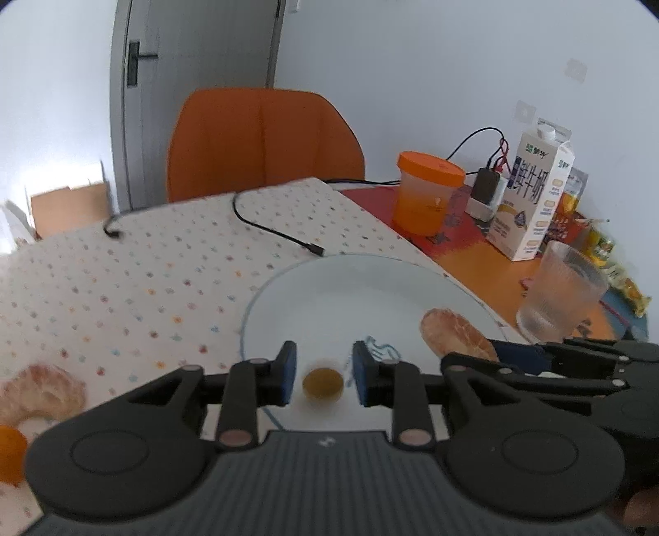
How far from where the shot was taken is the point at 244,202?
436 millimetres

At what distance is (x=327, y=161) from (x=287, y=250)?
442mm

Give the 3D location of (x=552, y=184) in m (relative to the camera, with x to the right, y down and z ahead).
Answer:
(0.333, -0.135, 0.347)

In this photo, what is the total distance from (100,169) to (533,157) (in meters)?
1.666

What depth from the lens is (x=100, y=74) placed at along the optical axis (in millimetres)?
888

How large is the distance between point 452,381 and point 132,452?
0.090 metres

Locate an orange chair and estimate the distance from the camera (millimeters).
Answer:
(263, 139), 655 millimeters

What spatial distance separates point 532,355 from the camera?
154 mm

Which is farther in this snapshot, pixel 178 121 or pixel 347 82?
pixel 347 82

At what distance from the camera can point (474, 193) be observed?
546 mm

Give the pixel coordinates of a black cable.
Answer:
(315, 249)

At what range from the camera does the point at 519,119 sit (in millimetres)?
596

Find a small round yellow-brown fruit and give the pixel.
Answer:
[322, 384]

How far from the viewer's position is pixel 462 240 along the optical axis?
0.453m

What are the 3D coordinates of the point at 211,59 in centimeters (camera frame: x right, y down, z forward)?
(-57.8, -107.9, 117.3)

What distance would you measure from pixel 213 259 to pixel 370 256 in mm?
164

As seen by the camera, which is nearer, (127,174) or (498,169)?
(498,169)

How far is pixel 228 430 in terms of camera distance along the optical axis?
6.2cm

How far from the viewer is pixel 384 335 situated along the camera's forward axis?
252mm

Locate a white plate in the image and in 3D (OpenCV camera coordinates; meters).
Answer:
(370,288), at (0.040, 0.012, 0.279)

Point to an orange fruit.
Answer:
(10, 453)

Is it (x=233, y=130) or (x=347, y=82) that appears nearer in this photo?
(x=233, y=130)
